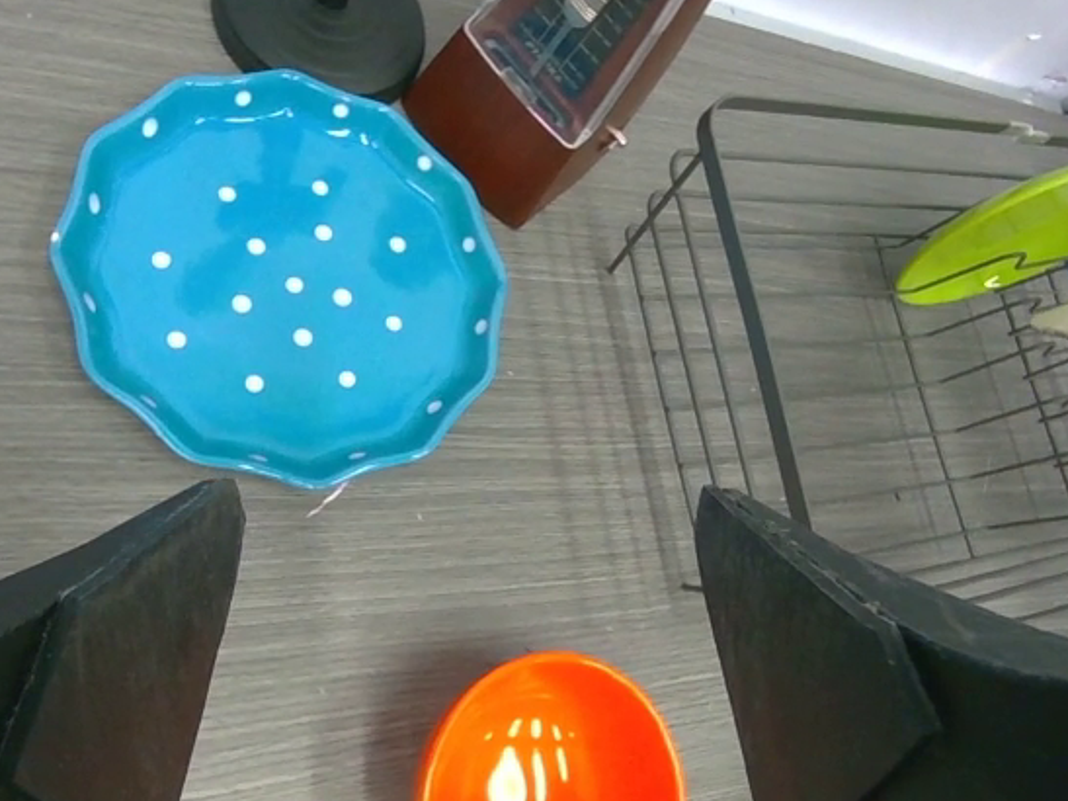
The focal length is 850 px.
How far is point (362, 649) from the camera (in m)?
0.357
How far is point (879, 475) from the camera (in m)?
0.505
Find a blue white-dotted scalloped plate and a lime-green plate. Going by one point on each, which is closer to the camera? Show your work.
Blue white-dotted scalloped plate: pixel (284, 278), depth ≈ 38.2 cm
Lime-green plate: pixel (1027, 225), depth ≈ 48.0 cm
Comparison: 38.2 < 48.0
Answer: blue white-dotted scalloped plate
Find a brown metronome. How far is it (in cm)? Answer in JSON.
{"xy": [571, 45], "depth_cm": 37.3}
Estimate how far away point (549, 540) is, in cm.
40.6
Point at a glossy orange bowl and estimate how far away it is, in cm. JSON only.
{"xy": [549, 766], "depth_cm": 34.3}
